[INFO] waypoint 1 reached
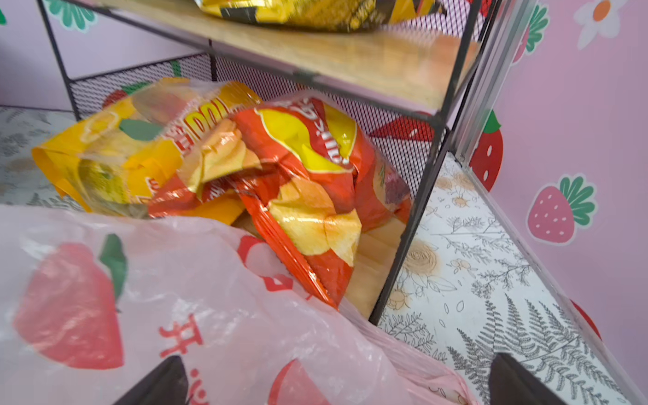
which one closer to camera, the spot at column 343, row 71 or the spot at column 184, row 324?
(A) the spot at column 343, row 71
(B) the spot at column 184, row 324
B
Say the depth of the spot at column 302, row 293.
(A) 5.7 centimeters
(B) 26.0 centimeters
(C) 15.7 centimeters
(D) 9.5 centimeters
C
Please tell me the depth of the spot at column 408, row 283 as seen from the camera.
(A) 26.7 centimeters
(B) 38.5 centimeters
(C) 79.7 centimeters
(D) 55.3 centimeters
A
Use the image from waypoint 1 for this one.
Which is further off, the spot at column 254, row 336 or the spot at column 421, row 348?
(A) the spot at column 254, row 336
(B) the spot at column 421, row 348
B
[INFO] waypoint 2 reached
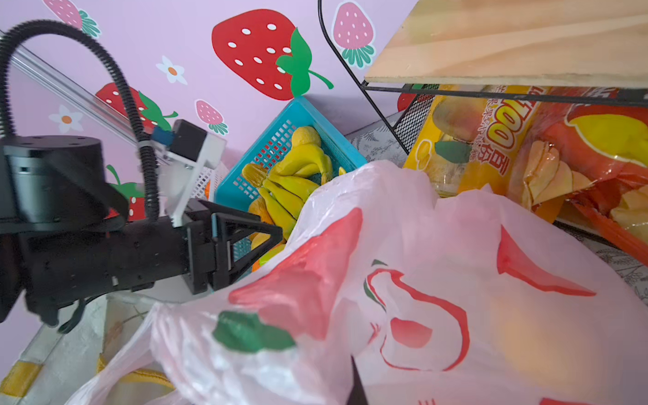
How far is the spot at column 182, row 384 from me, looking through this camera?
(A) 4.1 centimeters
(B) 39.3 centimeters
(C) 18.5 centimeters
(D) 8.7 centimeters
D
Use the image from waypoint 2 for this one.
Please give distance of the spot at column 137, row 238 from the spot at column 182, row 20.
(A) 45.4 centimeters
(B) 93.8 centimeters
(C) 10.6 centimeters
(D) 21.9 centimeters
A
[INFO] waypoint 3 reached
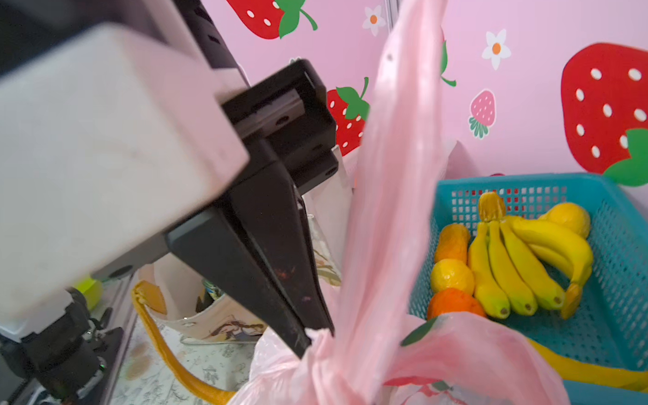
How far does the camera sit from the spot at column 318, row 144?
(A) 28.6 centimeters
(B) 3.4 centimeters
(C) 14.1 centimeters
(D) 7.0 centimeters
C
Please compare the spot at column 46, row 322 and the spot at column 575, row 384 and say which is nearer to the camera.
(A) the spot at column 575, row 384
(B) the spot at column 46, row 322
A
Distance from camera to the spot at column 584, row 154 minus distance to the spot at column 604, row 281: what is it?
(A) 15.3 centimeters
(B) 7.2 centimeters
B
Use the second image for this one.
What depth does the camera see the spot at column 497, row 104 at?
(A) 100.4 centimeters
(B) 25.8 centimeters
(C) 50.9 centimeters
B
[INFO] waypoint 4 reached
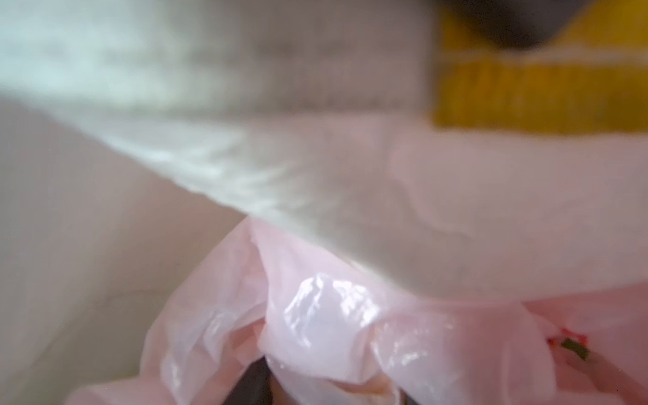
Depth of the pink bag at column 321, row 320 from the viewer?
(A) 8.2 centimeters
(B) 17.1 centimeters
A
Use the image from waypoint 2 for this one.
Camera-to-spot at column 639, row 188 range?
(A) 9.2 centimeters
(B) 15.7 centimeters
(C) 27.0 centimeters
B
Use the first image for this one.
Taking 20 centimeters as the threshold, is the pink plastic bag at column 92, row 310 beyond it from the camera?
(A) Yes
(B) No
B
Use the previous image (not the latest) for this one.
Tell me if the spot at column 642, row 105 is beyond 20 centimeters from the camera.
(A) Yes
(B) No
A
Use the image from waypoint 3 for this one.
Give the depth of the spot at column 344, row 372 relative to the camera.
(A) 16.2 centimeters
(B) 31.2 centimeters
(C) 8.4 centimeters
C
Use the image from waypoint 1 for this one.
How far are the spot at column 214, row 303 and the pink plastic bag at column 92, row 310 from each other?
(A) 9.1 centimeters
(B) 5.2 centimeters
B
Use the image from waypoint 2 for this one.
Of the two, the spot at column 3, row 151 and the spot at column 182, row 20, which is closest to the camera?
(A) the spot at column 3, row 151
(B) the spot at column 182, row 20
A
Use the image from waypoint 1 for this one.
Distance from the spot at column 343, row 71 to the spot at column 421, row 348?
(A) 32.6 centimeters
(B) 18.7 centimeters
B
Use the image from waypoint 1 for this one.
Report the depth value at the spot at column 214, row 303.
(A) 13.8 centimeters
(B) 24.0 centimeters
A
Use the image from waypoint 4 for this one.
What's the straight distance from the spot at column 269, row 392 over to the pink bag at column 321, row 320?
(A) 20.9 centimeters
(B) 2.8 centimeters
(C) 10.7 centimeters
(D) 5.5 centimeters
B
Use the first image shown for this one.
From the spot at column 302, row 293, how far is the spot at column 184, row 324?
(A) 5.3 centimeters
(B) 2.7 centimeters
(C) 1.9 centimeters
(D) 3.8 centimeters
A
